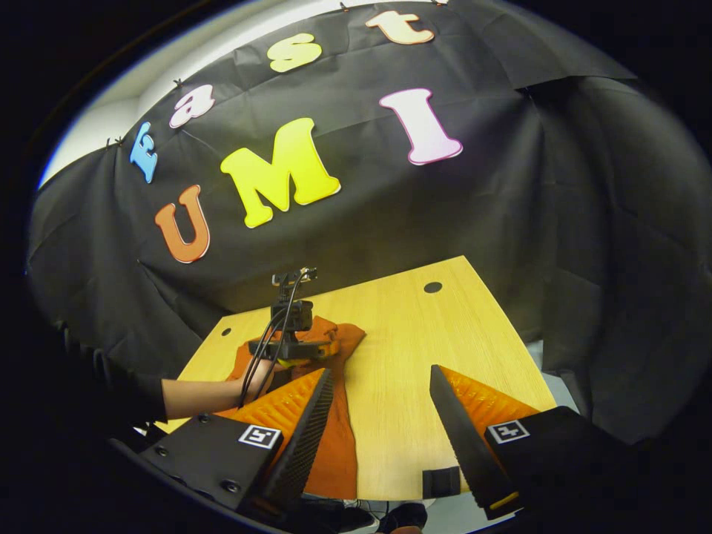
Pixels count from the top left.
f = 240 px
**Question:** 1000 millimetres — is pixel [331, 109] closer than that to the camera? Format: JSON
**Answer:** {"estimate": true}

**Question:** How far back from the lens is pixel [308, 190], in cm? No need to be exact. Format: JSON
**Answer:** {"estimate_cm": 70}

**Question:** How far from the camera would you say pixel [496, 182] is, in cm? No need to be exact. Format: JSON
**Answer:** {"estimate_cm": 64}

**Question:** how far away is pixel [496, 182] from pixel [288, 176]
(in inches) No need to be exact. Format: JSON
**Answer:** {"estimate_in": 27}

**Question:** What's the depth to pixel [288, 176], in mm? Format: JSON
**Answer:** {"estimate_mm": 691}

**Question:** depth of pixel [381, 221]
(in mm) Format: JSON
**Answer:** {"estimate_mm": 736}

